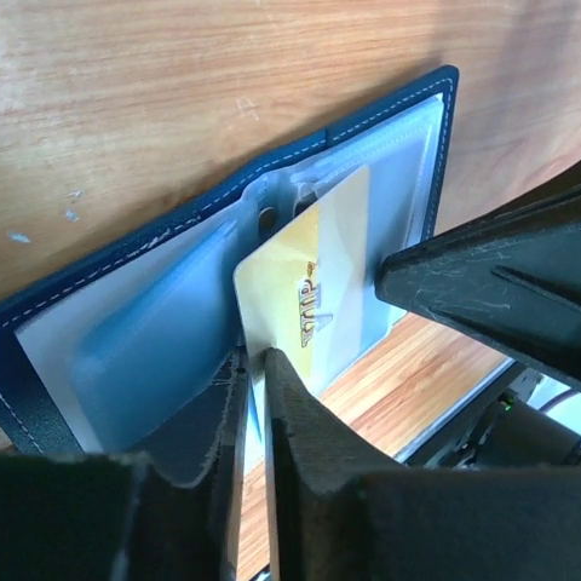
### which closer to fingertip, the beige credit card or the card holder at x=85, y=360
Nearer: the beige credit card

